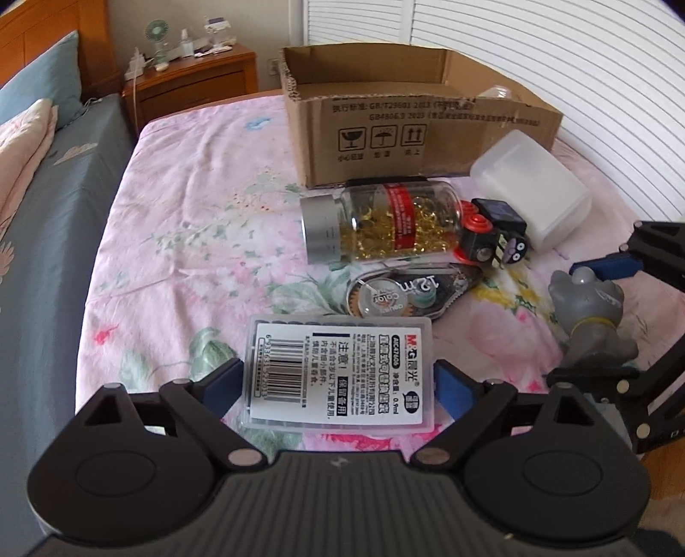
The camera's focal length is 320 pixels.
Let's figure out how wide the translucent container at 376,221 is.
=> 43 mm
Distance of the white container at 517,172 from the lens?
=> 200 mm
How far away from the viewer does the translucent container at 376,221 sit?
=> 168 mm
